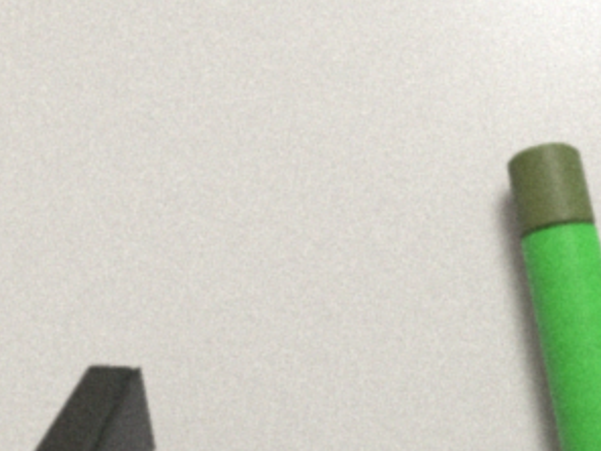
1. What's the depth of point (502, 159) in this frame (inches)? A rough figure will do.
6 in
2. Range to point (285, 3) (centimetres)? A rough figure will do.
16 cm
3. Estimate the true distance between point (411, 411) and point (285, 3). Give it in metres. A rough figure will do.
0.08 m
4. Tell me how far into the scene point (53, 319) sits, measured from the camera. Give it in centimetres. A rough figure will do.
15 cm
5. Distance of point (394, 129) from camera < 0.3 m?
yep
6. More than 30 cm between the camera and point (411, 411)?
nope
